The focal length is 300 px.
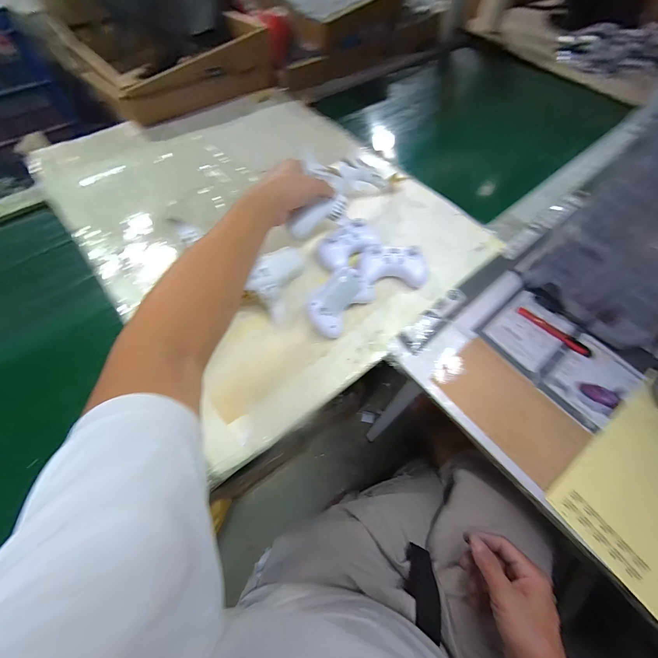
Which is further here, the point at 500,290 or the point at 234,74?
the point at 234,74

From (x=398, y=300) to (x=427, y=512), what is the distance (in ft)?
1.170

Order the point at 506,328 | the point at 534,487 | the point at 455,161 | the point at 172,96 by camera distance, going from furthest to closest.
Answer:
the point at 455,161 → the point at 172,96 → the point at 506,328 → the point at 534,487

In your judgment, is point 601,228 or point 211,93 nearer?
point 601,228

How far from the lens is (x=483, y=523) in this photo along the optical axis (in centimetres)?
44.6

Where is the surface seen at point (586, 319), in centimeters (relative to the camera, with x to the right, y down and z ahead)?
(40.9, -1.5, 47.5)

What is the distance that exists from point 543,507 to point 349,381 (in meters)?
0.280

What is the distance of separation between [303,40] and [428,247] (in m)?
0.745

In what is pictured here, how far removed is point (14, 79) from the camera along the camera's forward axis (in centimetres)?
92.6

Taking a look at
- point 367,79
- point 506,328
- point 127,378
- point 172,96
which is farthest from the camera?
point 367,79

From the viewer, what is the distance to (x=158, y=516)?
157 mm

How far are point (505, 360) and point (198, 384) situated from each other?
0.425 m

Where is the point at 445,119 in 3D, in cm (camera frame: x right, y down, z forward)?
(44.8, -80.5, 114.7)

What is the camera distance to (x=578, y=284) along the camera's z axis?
0.442 meters

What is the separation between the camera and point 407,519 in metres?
0.485

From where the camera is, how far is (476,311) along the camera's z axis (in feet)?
1.583

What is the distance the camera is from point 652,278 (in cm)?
37.5

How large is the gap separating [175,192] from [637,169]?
0.736 m

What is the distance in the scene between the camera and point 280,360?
43.3 centimetres

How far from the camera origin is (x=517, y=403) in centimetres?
42.5

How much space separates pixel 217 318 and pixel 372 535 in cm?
40.5

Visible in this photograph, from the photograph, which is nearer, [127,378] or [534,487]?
[127,378]

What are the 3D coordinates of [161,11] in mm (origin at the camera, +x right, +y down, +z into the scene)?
(-446, -846, 794)
